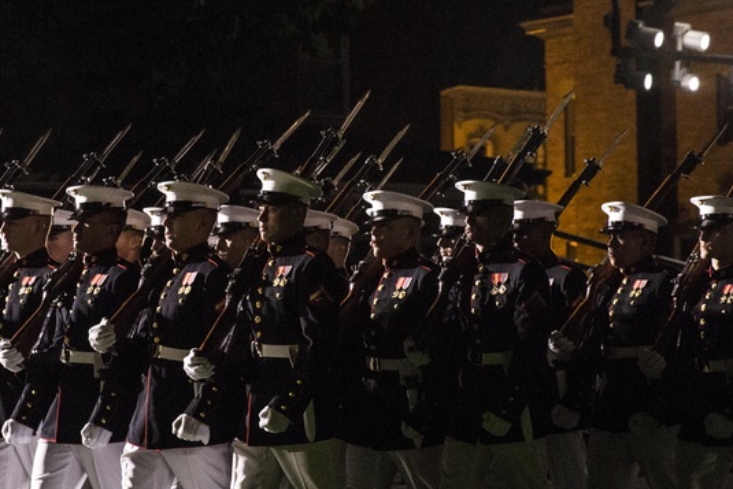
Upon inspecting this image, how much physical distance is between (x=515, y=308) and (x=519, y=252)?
70cm

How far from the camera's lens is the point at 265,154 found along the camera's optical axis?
23622mm

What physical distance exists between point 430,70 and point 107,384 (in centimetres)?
3984

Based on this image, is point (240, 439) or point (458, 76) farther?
point (458, 76)

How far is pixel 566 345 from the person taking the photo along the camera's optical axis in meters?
20.8

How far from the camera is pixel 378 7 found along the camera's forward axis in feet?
191

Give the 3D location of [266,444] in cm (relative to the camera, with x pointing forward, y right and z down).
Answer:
(1851, -50, 100)

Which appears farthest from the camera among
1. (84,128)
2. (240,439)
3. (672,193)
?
(672,193)

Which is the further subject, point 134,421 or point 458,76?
point 458,76

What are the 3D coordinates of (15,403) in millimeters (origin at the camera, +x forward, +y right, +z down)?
(20575, -1956, 886)

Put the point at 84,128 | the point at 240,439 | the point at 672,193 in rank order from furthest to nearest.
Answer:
the point at 672,193 → the point at 84,128 → the point at 240,439

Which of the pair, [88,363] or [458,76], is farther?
[458,76]

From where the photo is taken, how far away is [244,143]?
4134cm

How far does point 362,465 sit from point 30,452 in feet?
6.09

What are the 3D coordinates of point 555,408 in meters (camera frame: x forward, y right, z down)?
(21.02, 1.08, 0.94)

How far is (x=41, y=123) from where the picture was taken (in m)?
38.7

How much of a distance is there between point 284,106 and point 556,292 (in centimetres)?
3348

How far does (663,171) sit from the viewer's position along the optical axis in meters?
72.4

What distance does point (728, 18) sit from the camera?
72.3m

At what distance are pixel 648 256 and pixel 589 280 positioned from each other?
2.72ft

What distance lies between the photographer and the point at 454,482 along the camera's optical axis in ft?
61.1

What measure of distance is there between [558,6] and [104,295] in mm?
60258

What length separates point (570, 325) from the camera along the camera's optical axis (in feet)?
69.9
